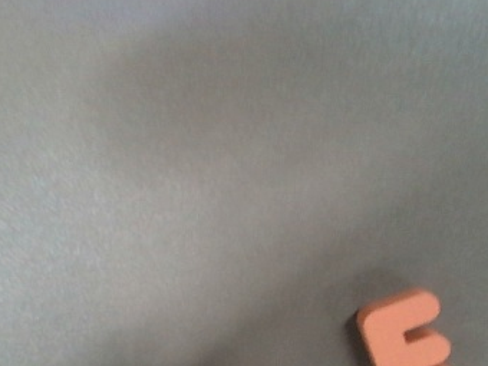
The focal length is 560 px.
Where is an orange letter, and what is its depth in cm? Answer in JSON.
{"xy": [408, 352], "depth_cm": 14.6}
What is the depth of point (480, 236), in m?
0.15
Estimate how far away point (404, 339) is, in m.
0.15
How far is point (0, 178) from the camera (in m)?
0.15
